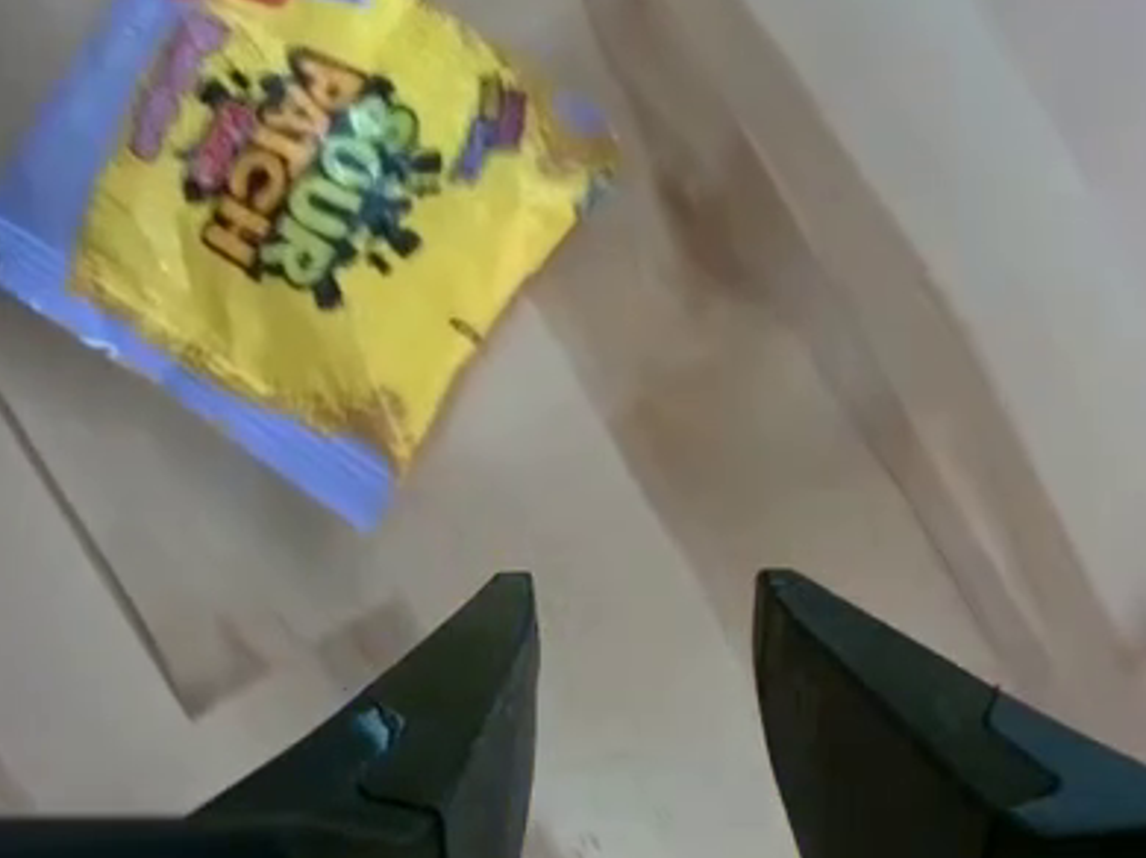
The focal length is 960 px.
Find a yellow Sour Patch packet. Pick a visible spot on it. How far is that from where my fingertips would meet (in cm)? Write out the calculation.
Where the fingertips would meet: pixel (671, 627), depth ≈ 10.9 cm
Yellow Sour Patch packet: pixel (351, 177), depth ≈ 14.9 cm
Forward = object depth - fingertip depth = 14.9 - 10.9 = 4.0 cm
Right of the fingertips ≈ -4.6 cm
Down from the fingertips ≈ -6.3 cm
Total distance = sqrt(forward^2 + right^2 + down^2) = sqrt(4.0^2 + (-4.6)^2 + (-6.3)^2) = 8.8 cm
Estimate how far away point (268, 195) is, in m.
0.148
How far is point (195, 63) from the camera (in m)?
0.150
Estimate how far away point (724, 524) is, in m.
0.160
